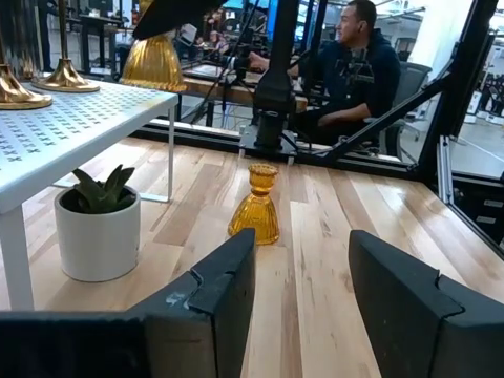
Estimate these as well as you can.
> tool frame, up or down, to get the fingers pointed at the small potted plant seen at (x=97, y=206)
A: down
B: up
A
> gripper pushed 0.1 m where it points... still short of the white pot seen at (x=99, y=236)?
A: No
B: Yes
B
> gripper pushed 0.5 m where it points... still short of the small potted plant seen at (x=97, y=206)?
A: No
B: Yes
A
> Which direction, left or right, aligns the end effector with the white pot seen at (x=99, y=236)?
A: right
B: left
B
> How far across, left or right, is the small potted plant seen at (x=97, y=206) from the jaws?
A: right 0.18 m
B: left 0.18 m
B
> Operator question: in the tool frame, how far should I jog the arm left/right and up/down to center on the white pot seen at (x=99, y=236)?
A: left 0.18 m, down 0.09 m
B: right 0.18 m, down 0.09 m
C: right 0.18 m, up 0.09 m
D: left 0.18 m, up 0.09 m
A
